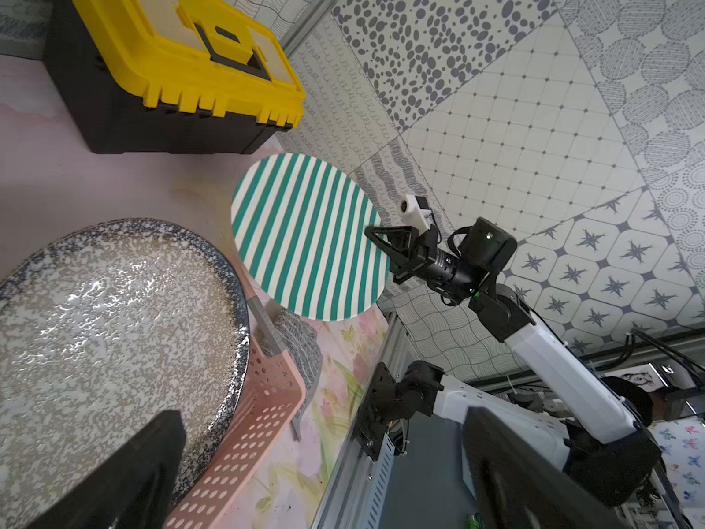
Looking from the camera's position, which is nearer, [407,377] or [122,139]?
[122,139]

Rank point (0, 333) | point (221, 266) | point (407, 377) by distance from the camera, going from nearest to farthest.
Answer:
point (0, 333) < point (221, 266) < point (407, 377)

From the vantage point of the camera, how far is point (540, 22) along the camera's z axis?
588 mm

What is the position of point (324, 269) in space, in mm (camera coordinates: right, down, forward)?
(-41, 5, 418)

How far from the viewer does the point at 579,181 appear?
65.8cm

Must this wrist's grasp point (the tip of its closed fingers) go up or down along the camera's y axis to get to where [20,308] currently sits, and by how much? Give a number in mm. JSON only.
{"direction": "up", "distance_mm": 20}

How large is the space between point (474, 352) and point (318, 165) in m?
0.68

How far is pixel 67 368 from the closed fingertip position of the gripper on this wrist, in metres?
0.25

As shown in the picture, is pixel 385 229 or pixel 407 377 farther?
pixel 407 377

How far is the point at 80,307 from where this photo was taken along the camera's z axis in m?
0.22

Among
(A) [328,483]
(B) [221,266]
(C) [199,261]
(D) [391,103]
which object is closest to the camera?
(C) [199,261]

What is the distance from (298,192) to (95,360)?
29.3 centimetres

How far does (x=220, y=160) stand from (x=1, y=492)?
0.50m

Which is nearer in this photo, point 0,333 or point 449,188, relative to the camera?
point 0,333

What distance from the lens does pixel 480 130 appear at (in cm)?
68.4

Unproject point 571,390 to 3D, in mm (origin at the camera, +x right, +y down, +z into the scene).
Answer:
(323, 175, 481)

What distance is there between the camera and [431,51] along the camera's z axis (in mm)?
664

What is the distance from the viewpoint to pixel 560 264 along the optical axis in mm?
726

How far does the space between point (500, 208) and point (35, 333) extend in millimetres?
796

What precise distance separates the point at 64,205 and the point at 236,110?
25.1cm

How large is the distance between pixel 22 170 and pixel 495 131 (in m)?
0.80

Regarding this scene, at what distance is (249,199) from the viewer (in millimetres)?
367

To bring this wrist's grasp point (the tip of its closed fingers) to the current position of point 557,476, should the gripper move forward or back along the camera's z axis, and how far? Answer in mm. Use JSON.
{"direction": "back", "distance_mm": 24}

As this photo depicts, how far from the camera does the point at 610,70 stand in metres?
0.58

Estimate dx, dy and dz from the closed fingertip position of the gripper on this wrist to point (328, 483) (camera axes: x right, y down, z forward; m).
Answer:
(-0.031, 0.269, 0.370)

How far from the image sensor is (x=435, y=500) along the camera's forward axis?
2.183 feet

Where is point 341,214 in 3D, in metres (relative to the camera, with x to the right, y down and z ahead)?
(-0.020, -0.074, 0.463)
